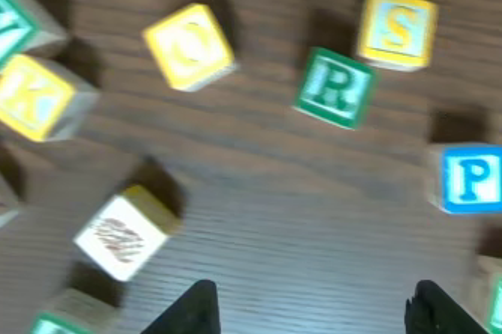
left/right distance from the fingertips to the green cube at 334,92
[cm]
right 1.2 cm
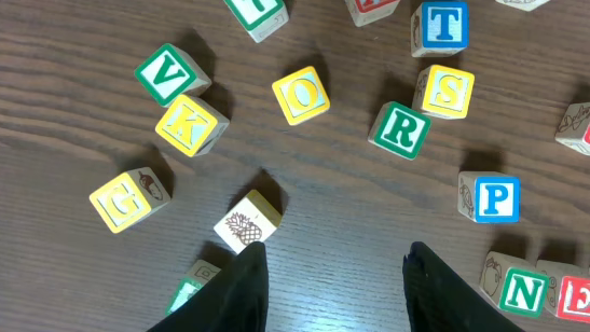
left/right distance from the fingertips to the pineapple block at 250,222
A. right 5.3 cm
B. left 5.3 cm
B
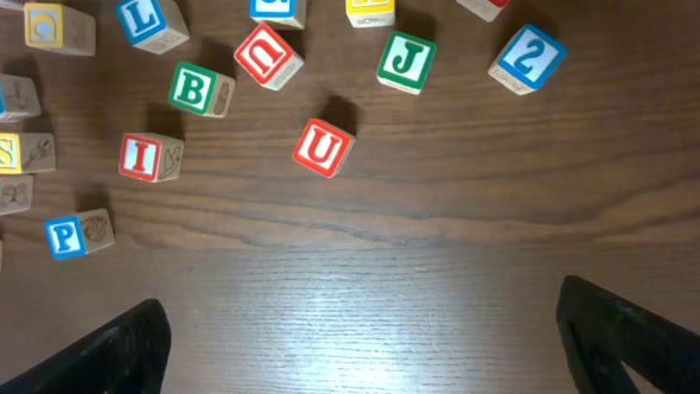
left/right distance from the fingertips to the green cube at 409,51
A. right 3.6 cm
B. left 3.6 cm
A
